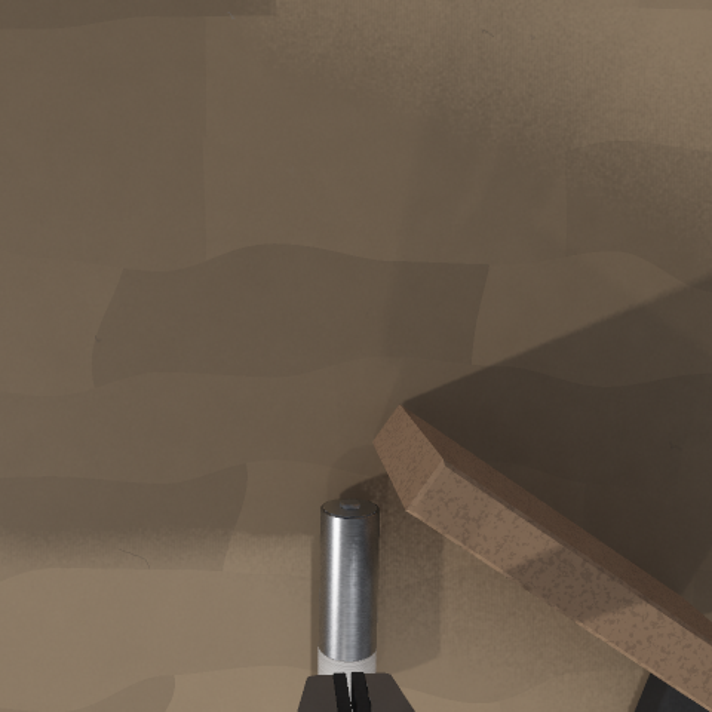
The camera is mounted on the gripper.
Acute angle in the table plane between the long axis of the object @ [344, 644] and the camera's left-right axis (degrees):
89
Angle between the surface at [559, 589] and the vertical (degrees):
90
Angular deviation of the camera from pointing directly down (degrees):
10
